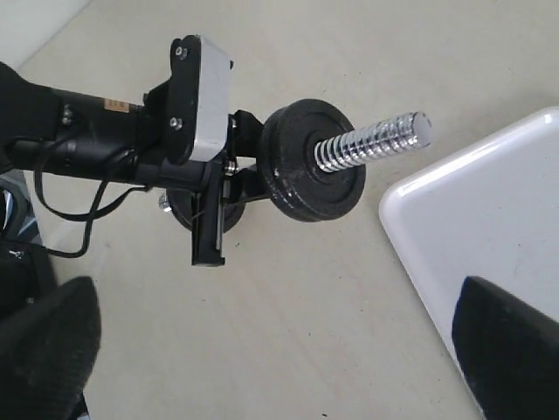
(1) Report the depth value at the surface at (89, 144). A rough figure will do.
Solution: ~27 centimeters
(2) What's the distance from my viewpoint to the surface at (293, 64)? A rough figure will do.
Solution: ~55 centimeters
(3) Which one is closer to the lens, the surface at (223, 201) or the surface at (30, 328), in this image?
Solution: The surface at (30, 328)
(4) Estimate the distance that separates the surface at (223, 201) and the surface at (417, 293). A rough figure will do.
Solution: ~20 centimeters
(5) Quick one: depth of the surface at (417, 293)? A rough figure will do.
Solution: ~38 centimeters
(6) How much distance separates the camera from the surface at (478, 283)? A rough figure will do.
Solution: ~11 centimeters
